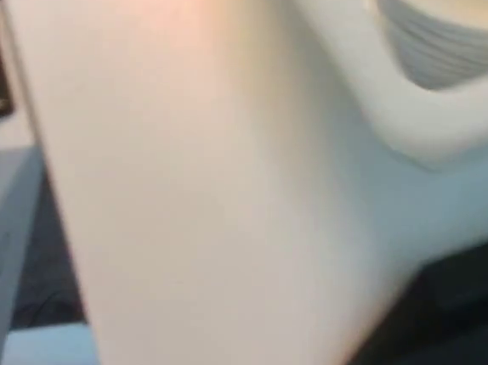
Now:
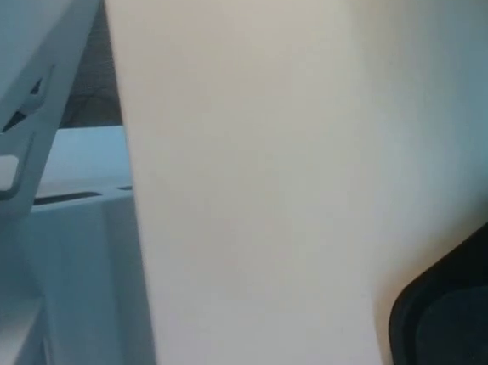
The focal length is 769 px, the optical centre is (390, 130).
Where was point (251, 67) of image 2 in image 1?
[181, 196]
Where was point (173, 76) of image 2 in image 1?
[113, 216]
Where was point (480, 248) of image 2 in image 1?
[399, 314]
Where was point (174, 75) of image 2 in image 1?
[115, 215]
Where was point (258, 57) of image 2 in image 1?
[186, 187]
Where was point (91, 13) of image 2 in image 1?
[38, 182]
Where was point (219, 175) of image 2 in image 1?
[162, 294]
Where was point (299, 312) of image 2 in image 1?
out of view
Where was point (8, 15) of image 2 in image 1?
out of view
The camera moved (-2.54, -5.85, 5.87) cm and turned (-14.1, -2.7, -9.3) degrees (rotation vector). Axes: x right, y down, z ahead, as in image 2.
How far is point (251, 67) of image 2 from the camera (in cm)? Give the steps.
Same point in image 1: (181, 196)
Lens distortion: small
Without the rotation = (181, 196) rotated by (14.1, 2.7, 9.3) degrees = (224, -25)
Shift in y = -25 - 67 = -92 px
Pixels from centre = -25 - 130 = -155 px
Depth = (focal length × move down - pixels from centre × move ahead) / shift = (769 × (-5.85) - (-155) × 5.87) / (-92) = (-4498.65 - (-909.85)) / (-92) = -3588.8 / (-92) = 39.0 cm
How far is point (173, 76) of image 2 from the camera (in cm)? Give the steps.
Same point in image 1: (113, 216)
Lens distortion: small
Without the rotation = (113, 216) rotated by (14.1, 2.7, 9.3) degrees = (156, -16)
Shift in y = -16 - 76 = -92 px
Pixels from centre = -16 - 130 = -146 px
Depth = (focal length × move down - pixels from centre × move ahead) / shift = (769 × (-5.85) - (-146) × 5.87) / (-92) = (-4498.65 - (-857.02)) / (-92) = -3641.63 / (-92) = 39.6 cm
